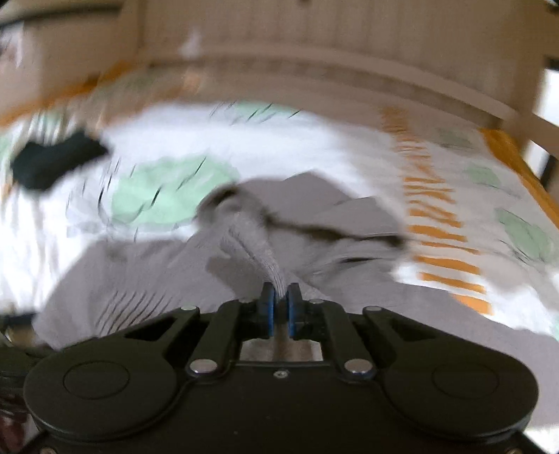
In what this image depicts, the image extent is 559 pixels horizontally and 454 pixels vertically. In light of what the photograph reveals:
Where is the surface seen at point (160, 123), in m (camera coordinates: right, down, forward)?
(-0.318, -0.275, 0.612)

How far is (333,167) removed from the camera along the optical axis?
469mm

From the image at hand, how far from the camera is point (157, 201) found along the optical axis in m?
0.354

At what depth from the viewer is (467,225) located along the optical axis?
1.129 ft

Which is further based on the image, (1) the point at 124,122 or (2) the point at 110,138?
(1) the point at 124,122

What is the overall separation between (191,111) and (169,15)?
747 mm

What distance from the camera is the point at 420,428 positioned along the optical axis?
0.109 ft

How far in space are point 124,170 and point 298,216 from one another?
35.8 cm

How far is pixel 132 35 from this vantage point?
0.921 m

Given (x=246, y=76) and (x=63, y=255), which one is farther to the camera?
(x=246, y=76)

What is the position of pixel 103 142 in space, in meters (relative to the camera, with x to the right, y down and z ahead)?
(-0.379, -0.182, 0.453)

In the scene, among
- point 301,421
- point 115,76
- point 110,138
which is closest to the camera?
point 301,421

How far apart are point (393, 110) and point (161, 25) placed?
1.163 m

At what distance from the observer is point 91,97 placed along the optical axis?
0.706 meters

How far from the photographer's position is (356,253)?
0.847 ft

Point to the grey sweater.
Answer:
(258, 241)

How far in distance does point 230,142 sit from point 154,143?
17.6cm

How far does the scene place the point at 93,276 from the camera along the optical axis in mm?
215
